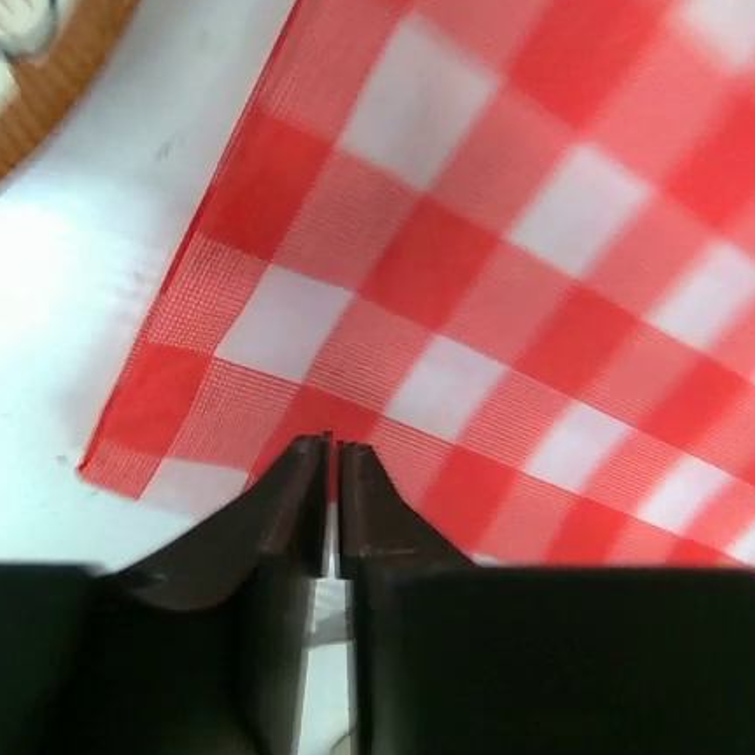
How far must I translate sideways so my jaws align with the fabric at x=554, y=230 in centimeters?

6.1 cm right

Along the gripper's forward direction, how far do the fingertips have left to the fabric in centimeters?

about 7.3 cm

